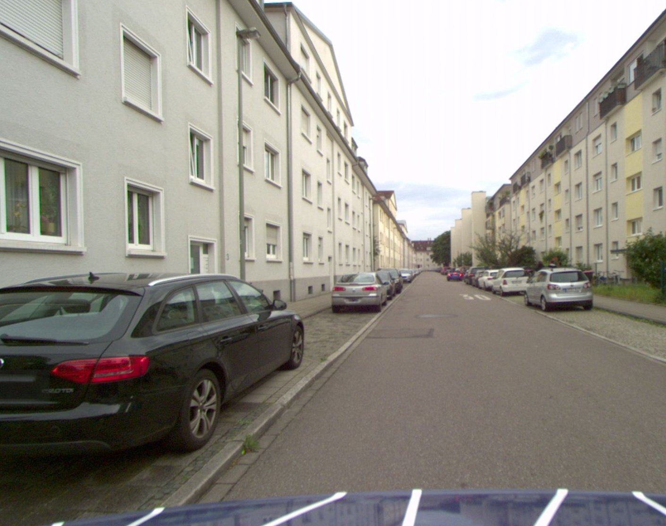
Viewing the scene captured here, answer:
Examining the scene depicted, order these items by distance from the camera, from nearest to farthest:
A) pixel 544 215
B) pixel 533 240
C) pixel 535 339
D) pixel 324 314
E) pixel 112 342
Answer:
pixel 112 342, pixel 535 339, pixel 324 314, pixel 544 215, pixel 533 240

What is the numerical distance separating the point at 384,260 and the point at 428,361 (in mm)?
53139

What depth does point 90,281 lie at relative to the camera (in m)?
8.86

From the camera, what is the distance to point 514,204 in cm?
6155

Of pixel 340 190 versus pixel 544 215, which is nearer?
pixel 340 190

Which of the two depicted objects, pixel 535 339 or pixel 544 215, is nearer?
pixel 535 339

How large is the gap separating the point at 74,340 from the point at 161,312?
0.66 m

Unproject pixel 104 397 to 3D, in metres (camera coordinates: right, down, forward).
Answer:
(-1.41, 0.87, 3.09)

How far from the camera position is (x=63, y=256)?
821 cm

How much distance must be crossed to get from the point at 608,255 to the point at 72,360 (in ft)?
108

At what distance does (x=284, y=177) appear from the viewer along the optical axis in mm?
19409

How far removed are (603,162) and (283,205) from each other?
24.5 m

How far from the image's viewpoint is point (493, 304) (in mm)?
18441

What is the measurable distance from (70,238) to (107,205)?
3.54ft

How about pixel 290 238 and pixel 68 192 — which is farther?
pixel 290 238

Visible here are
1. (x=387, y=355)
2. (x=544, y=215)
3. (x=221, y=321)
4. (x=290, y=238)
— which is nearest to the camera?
(x=221, y=321)

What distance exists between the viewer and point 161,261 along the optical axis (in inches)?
424

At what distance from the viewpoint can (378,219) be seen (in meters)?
56.1

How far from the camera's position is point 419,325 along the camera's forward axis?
1219 centimetres

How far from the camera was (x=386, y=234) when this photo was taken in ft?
212

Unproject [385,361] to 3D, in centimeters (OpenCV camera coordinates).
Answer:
(99, 176, 758)

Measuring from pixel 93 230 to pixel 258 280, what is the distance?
25.2 feet

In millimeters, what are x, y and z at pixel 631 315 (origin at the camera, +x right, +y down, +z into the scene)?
(9421, 1642, 11953)
